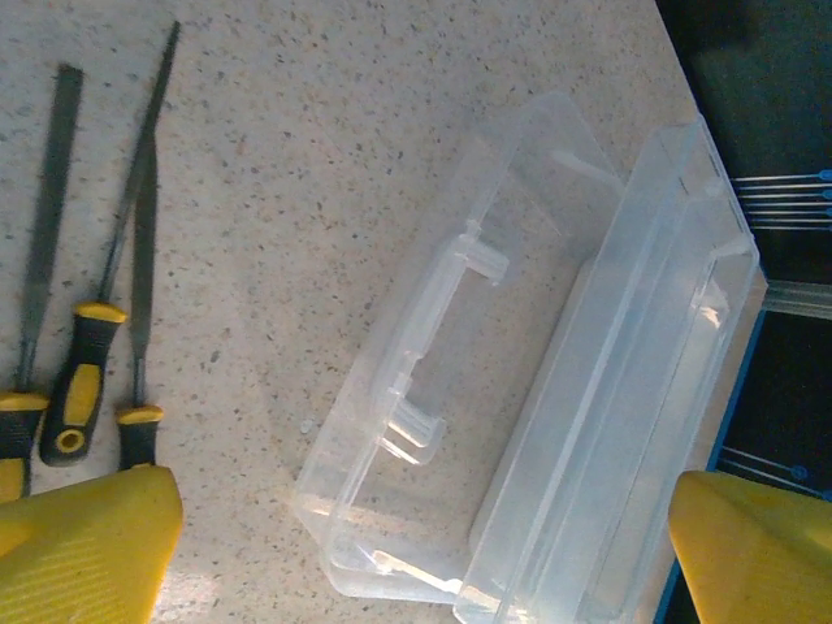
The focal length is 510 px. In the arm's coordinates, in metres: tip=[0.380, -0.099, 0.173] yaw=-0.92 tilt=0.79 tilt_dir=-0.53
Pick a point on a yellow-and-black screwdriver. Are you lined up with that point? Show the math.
Yellow-and-black screwdriver: at (70, 419)
Where the gripper would land, going straight down: (161, 338)
Offset right in the picture ~ -0.036 m
Offset up in the picture ~ -0.021 m
Picture right, in the arm's axes = (cos(yaw), sin(yaw)) = (cos(-0.92), sin(-0.92)) = (0.606, -0.796)
Picture up, in the arm's axes = (-sin(yaw), cos(yaw)) = (0.796, 0.606)
Move = offset right * picture right + offset up * picture up = -0.036 * (0.606, -0.796) + (-0.021) * (0.796, 0.606) = (-0.039, 0.016) m
New position = tip + move = (0.380, -0.099) + (-0.039, 0.016) = (0.341, -0.083) m
Length of the move = sqrt((-0.039)**2 + 0.016**2) = 0.042 m
Lined up (within 0.02 m)? 0.042 >= 0.02, so no
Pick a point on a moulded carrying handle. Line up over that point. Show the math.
Moulded carrying handle: at (420, 429)
Where the gripper would land, going straight down: (161, 338)
Offset right in the picture ~ 0.137 m
Offset up in the picture ~ -0.079 m
Picture right, in the arm's axes = (cos(yaw), sin(yaw)) = (cos(-0.92), sin(-0.92)) = (0.606, -0.796)
Picture up, in the arm's axes = (-sin(yaw), cos(yaw)) = (0.796, 0.606)
Move = offset right * picture right + offset up * picture up = 0.137 * (0.606, -0.796) + (-0.079) * (0.796, 0.606) = (0.020, -0.157) m
New position = tip + move = (0.380, -0.099) + (0.020, -0.157) = (0.400, -0.256) m
Length of the move = sqrt(0.020**2 + (-0.157)**2) = 0.158 m
Already lined up (within 0.02 m)? 0.158 >= 0.02, so no
